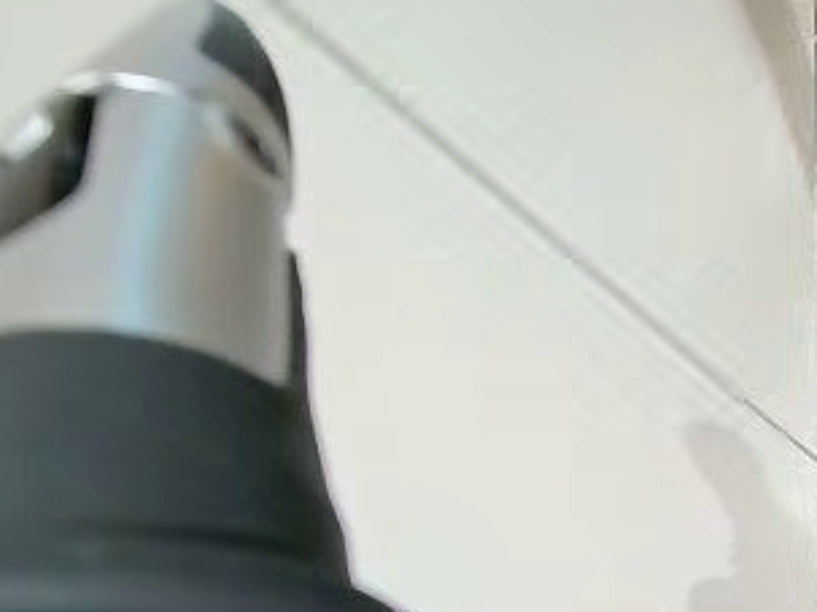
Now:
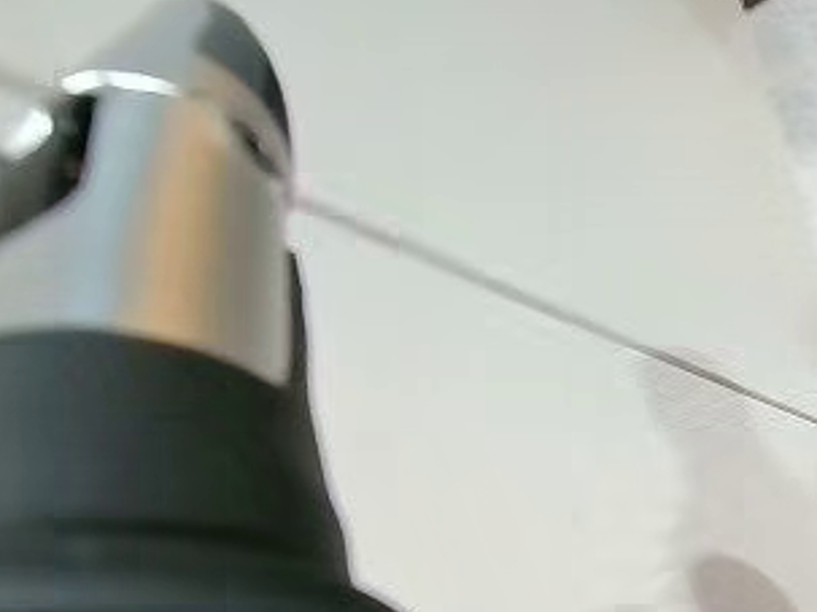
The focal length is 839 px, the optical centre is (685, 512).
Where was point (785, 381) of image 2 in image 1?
[745, 364]
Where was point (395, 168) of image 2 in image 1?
[408, 12]
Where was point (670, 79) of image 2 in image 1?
[715, 55]
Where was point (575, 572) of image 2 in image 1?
[471, 427]
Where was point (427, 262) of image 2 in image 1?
[413, 104]
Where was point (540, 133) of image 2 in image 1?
[565, 45]
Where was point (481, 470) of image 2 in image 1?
[406, 299]
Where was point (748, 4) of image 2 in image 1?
out of view
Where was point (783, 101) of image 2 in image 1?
out of view
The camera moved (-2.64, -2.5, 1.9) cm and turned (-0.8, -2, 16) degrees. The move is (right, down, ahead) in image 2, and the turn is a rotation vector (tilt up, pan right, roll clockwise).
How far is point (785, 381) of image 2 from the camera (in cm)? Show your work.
In image 1: (745, 364)
Lens distortion: small
Without the rotation = (745, 364) rotated by (0.8, 2, -16) degrees = (729, 337)
Shift in x = 729 − 785 = -56 px
Pixels from centre = 729 − 685 = 44 px
Depth = (focal length × move right − pixels from centre × move ahead) / shift = (839 × (-2.64) − 44 × 1.9) / (-56) = (-2214.96 − 83.6) / (-56) = -2298.56 / (-56) = 41.0 cm
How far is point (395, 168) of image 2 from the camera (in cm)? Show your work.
In image 1: (408, 12)
Lens distortion: too large to triangulate
Depth ≈ 19.4 cm
